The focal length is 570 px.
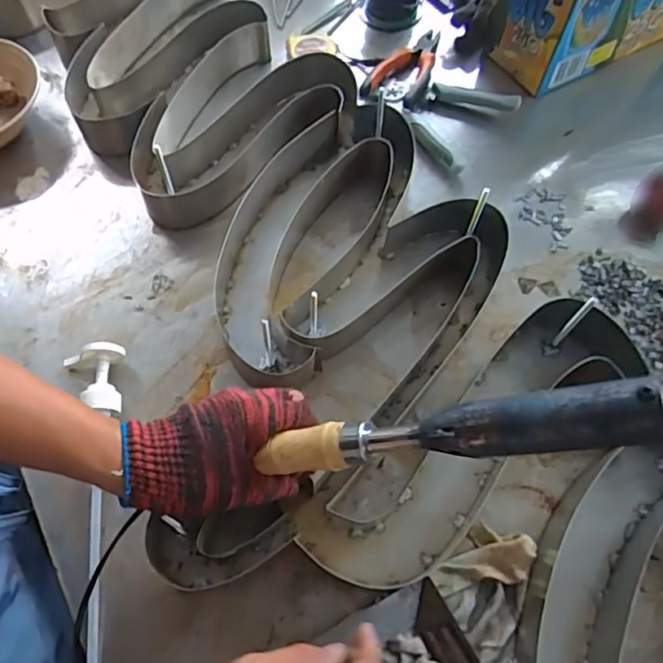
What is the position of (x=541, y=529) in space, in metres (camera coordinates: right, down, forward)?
(0.169, 0.161, 0.474)

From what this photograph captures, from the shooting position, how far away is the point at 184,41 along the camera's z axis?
2.345 ft

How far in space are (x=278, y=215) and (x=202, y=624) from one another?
1.301ft

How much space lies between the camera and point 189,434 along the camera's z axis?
1.211 ft

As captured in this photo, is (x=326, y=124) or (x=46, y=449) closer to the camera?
(x=46, y=449)

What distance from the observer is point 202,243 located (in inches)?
23.54

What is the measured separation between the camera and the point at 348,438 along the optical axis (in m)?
0.361

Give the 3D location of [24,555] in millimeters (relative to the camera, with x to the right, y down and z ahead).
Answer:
(-265, 194, 471)

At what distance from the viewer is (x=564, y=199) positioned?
63.6 cm

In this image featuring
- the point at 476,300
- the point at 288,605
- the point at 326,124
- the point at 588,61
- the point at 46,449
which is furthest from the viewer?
the point at 588,61

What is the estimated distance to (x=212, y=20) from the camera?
71.4cm

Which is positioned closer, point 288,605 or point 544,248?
point 288,605

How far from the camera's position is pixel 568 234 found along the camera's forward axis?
0.612 metres

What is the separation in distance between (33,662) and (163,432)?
8.88 inches

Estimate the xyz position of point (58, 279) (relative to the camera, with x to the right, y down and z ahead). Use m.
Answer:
(-0.281, -0.053, 0.572)

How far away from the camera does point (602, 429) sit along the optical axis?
282 millimetres

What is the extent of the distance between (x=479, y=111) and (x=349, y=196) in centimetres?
20.0

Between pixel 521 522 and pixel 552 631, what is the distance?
0.264 feet

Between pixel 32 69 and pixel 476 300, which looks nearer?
pixel 476 300

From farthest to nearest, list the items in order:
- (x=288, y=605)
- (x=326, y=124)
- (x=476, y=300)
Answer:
1. (x=326, y=124)
2. (x=476, y=300)
3. (x=288, y=605)

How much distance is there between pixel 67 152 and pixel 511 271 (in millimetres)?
506

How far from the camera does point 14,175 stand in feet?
2.071

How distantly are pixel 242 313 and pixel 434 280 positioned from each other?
0.624 feet
